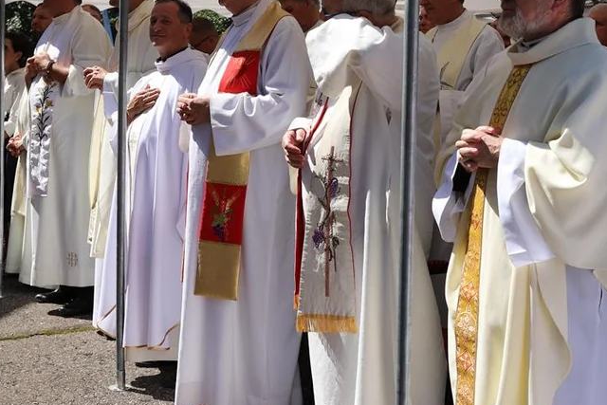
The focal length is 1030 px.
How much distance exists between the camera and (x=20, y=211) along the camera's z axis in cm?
834

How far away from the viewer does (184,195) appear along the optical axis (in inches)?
225

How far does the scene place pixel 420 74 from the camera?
405 cm

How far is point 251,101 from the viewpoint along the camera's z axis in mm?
4804

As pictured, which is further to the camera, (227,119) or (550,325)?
(227,119)

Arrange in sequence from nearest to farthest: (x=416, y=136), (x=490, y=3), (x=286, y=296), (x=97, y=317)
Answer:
(x=416, y=136) → (x=286, y=296) → (x=97, y=317) → (x=490, y=3)

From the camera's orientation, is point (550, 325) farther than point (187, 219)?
No

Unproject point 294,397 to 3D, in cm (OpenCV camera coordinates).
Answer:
(-4, 93, 495)

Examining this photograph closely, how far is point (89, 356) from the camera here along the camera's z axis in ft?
20.5

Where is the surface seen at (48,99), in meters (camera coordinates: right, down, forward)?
(-1.89, -0.77, 7.57)

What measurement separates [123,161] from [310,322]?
1.73 meters

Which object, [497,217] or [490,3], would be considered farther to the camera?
[490,3]

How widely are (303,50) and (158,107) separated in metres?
1.32

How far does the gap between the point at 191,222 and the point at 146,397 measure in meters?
1.09

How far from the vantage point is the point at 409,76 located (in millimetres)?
3257

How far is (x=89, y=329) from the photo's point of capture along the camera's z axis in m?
6.93

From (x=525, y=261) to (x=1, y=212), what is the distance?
5.65 meters

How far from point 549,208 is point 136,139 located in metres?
3.25

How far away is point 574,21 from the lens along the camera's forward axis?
3.40 m

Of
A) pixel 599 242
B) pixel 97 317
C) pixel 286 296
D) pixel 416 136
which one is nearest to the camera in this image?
pixel 599 242

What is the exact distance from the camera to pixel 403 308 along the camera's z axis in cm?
340

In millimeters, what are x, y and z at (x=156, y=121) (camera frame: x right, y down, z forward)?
(-841, -462, 5869)

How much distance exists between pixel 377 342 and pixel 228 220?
118 centimetres
